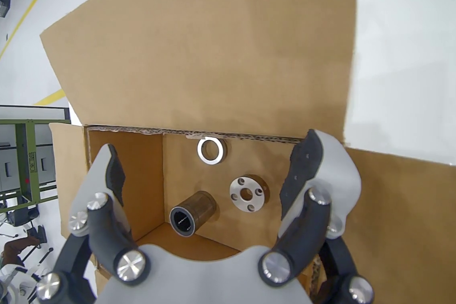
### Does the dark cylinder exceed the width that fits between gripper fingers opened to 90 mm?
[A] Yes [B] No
[B]

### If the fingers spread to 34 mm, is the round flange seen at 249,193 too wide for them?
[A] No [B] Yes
[B]

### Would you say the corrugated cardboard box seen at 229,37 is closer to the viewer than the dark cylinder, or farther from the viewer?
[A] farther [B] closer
[B]

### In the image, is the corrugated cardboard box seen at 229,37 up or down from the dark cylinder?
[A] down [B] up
[B]

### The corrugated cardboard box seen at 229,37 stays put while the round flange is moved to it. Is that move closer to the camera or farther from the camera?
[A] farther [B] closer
[B]

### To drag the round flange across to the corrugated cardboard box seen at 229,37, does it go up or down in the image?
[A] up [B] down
[A]

